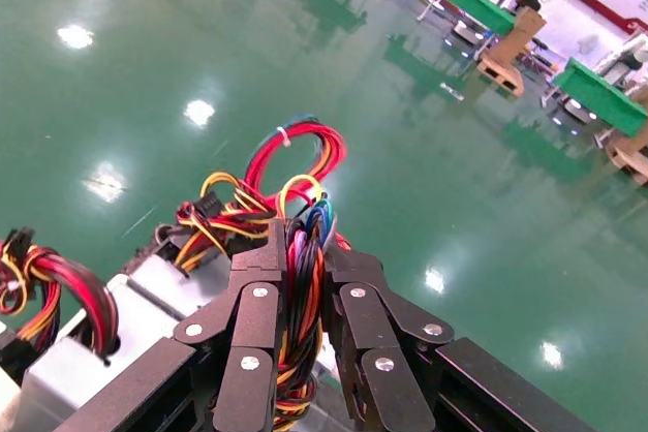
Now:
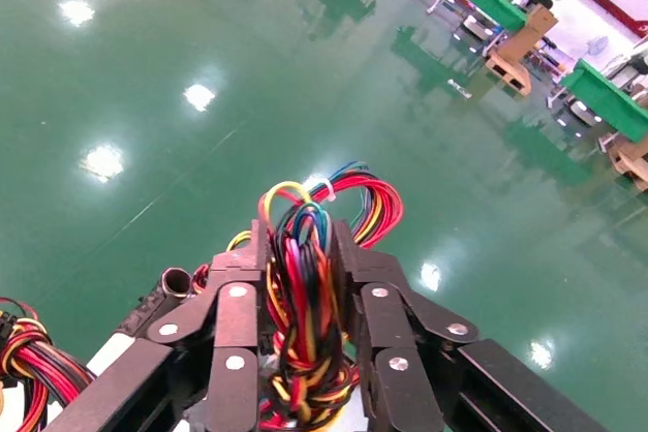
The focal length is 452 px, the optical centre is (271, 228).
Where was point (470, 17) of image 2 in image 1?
[460, 22]
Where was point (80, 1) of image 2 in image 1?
[79, 23]
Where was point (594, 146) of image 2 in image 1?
[591, 142]
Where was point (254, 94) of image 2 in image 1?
[250, 104]
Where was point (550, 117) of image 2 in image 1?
[545, 116]
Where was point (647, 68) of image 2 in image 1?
[638, 64]
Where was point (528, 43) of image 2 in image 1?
[519, 45]
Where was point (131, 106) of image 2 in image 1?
[132, 119]
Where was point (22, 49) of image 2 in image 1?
[26, 69]
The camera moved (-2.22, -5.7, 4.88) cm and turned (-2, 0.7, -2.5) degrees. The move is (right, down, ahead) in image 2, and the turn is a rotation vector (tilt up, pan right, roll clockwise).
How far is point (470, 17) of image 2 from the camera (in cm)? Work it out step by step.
In image 1: (460, 22)
Lens distortion: small
Corrected for the turn = (460, 22) rotated by (2, -0.7, 2.5) degrees = (466, 12)
Parallax in y = 12 - 17 = -5 px, too small to triangulate
Depth ~ 502.0 cm
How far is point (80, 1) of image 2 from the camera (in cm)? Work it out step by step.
In image 1: (79, 23)
Lens distortion: small
Corrected for the turn = (79, 23) rotated by (2, -0.7, 2.5) degrees = (79, -6)
Parallax in y = -6 - 1 = -7 px, too small to triangulate
Depth ~ 201.1 cm
